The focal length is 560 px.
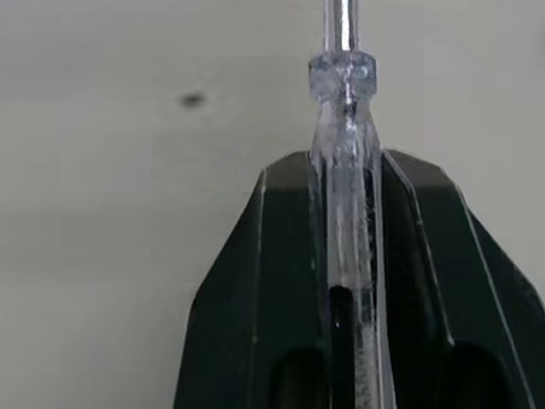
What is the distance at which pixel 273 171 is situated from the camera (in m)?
0.085

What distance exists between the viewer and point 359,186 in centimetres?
8.4

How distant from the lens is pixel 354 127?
0.300 feet

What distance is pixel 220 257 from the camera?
0.070 meters

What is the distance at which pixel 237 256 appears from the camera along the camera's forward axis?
2.69 inches

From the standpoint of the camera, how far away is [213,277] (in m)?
0.068

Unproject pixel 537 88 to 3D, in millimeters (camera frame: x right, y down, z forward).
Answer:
(63, -27, 125)

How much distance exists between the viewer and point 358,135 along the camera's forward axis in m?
0.090

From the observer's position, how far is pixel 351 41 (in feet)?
0.333

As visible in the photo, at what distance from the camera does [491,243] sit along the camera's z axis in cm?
6.6
